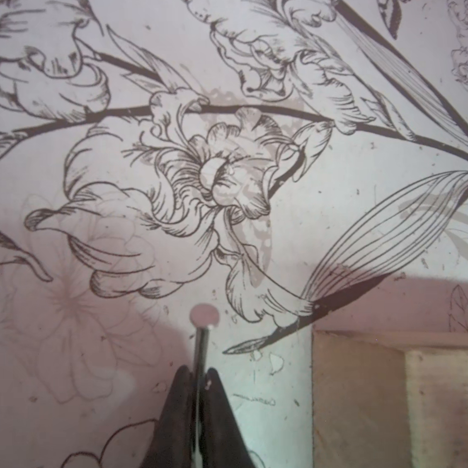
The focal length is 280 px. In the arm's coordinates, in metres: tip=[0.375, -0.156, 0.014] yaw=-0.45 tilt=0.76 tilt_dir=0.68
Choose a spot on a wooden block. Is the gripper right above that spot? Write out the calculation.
Wooden block: at (434, 405)
Going straight down, the gripper lands at: (199, 382)
Offset right in the picture ≈ 0.065 m
Offset up in the picture ≈ -0.004 m
Picture right, in the arm's axes = (cos(yaw), sin(yaw)) = (cos(-0.45), sin(-0.45)) = (0.900, -0.435)
Picture up, in the arm's axes = (-sin(yaw), cos(yaw)) = (0.435, 0.900)
Move = offset right × picture right + offset up × picture up = 0.065 × (0.900, -0.435) + (-0.004) × (0.435, 0.900) = (0.057, -0.032) m
New position = tip + move = (0.375, -0.156) + (0.057, -0.032) = (0.432, -0.188) m
Distance to move = √(0.057² + (-0.032)²) = 0.065 m
Lined up (within 0.02 m)? 0.065 ≥ 0.02, so no
